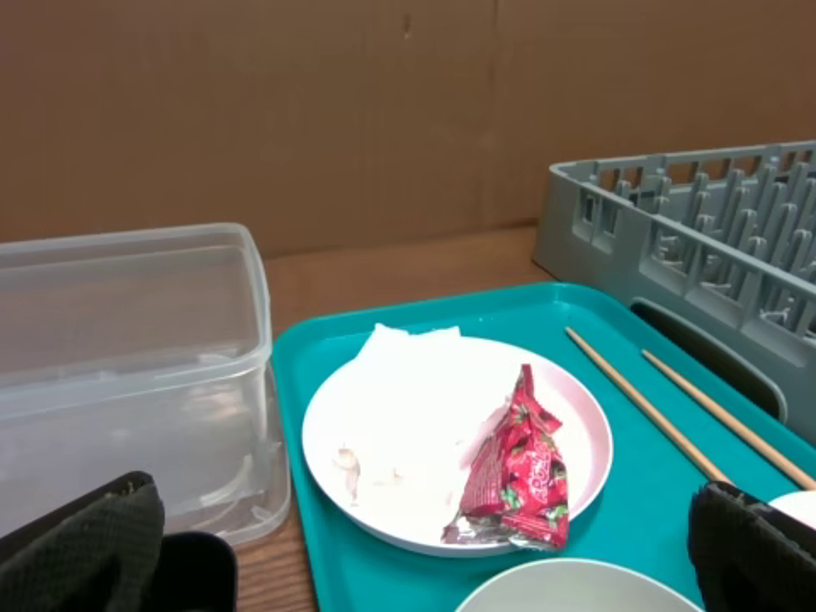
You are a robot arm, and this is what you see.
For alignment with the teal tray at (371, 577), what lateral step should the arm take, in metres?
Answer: Probably 0.028 m left.
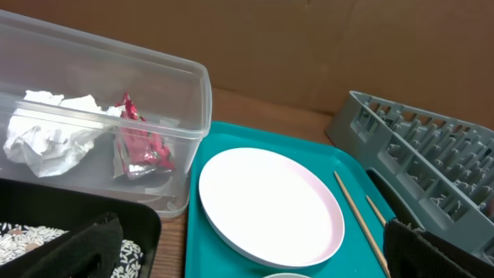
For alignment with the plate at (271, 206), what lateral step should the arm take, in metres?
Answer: Probably 0.022 m right.
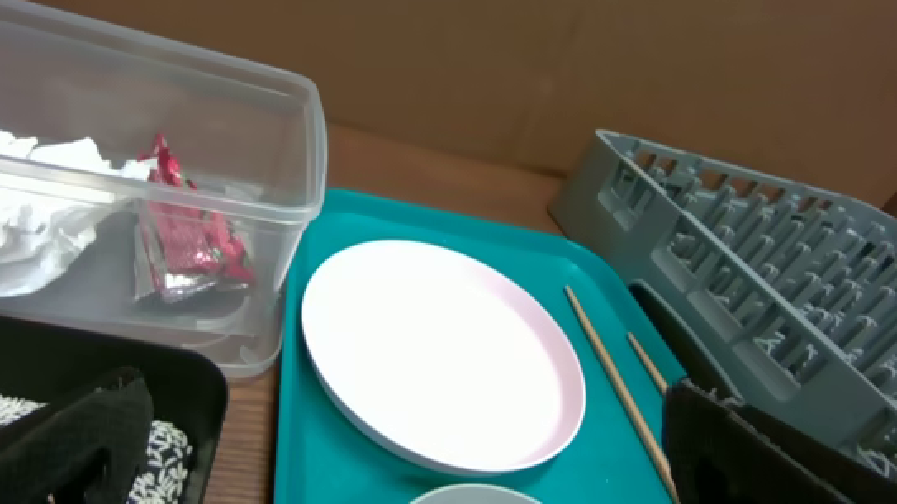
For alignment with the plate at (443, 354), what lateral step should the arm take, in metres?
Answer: Probably 0.022 m right.
